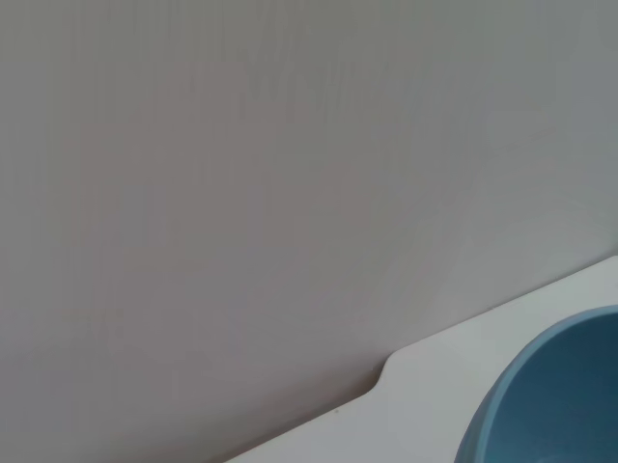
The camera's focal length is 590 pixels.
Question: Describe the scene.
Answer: A plain greyish wall or panel fills most of the view. Below it is a white surface with a stepped, curved edge. A rounded blue object, probably a bowl or cup, is partly visible in the lower right corner.

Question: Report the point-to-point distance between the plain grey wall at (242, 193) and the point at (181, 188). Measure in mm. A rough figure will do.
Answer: 36 mm.

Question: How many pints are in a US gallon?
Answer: Eight pints

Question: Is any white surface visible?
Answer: Yes, there is a white surface along the lower part of the photo.

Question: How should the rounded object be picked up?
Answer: Grip its rim gently and keep it level in case there is something inside.

